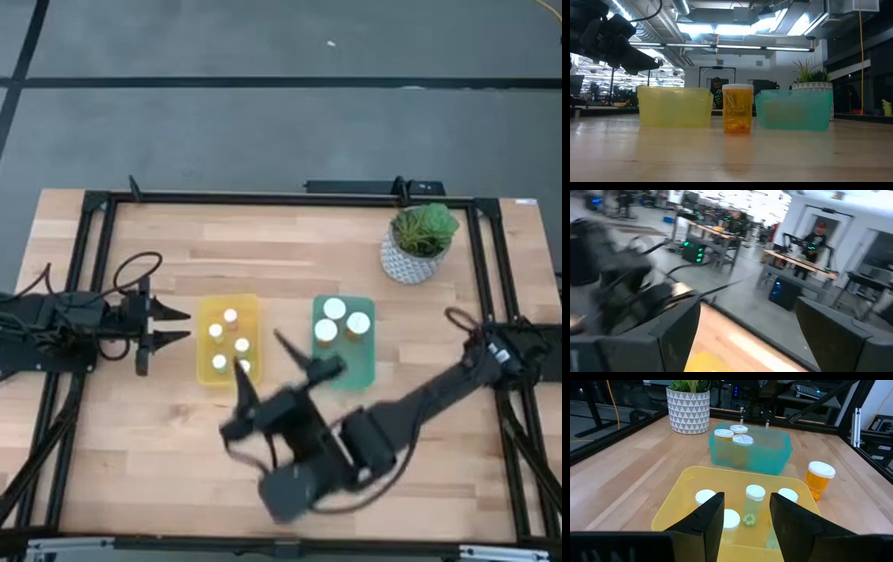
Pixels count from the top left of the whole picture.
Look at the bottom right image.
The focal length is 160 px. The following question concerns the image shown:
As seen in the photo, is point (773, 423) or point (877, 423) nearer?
point (773, 423)

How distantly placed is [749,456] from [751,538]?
183 millimetres

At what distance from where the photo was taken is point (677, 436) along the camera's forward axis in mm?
511

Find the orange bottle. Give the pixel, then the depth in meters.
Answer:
(820, 480), 0.291 meters

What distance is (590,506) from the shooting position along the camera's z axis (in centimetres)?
25.8

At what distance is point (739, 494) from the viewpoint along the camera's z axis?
0.28 m

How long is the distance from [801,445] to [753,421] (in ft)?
0.77

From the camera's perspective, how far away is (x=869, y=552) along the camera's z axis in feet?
0.12

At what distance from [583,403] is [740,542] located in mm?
4640

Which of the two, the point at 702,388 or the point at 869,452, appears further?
the point at 869,452

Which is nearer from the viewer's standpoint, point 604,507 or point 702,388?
point 604,507

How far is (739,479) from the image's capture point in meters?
0.26

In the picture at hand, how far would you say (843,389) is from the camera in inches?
23.25

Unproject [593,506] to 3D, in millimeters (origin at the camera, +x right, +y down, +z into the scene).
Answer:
(-224, 53, 258)

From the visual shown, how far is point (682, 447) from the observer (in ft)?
1.49

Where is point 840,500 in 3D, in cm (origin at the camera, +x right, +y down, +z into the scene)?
(21.8, 5.6, 32.9)

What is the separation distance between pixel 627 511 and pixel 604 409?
4149 millimetres

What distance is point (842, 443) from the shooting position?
0.61 m
